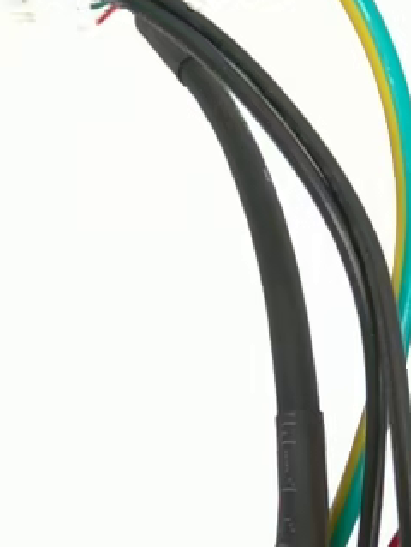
Question: How far back from the lens is pixel (26, 546)? Roughly is fine. Tell me briefly.
Answer: Pixel (26, 546) appears at a camera distance of 302 millimetres.

Question: I need to know: is pixel (77, 381) over 120 millimetres from the camera?
Answer: yes

Question: what depth is pixel (115, 31) at
Roughly is fine. Tell me briefly.
Answer: The camera sees pixel (115, 31) at a depth of 205 millimetres.

